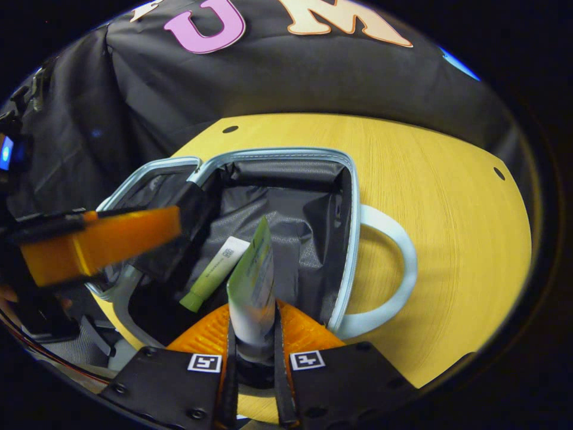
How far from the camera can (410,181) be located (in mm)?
311

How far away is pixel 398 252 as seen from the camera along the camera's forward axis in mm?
233

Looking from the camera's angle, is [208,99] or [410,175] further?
[208,99]

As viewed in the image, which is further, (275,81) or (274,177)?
(275,81)

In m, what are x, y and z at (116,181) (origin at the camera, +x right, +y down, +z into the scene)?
(-0.791, -0.195, 0.622)

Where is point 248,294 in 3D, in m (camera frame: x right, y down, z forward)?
(-0.017, 0.042, 0.081)

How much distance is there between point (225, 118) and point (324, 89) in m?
0.411

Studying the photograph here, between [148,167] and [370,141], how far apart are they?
1.783 ft

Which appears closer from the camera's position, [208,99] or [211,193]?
[211,193]

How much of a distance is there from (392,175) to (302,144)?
22.7cm

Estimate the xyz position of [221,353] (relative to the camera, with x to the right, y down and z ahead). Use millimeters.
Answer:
(-27, 77, 65)

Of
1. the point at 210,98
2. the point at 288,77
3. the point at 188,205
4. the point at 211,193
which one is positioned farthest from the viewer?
the point at 210,98

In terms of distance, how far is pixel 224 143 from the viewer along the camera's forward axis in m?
0.519

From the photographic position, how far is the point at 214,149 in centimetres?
51.0

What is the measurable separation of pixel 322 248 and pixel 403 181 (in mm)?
227

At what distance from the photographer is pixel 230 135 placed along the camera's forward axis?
21.51 inches

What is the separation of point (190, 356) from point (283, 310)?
0.074 meters

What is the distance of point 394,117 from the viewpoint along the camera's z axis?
454 mm

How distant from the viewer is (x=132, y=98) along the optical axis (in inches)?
19.07

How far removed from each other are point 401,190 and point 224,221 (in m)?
0.319

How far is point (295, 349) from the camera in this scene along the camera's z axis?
0.074 meters

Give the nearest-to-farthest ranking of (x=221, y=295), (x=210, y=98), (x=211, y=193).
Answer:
(x=221, y=295) < (x=211, y=193) < (x=210, y=98)

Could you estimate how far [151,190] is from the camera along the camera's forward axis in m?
0.352
